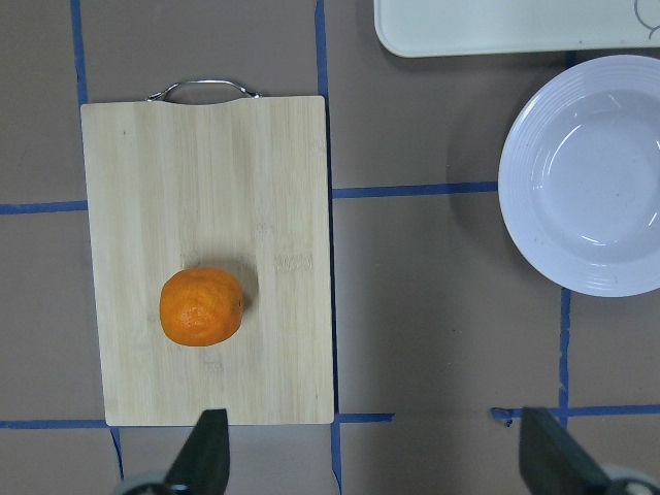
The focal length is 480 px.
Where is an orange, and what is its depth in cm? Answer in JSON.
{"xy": [202, 304], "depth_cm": 42.5}
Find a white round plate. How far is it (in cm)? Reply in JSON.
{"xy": [579, 188], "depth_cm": 46.9}
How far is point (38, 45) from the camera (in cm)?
46.8
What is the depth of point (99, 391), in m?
0.51
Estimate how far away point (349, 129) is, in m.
0.47
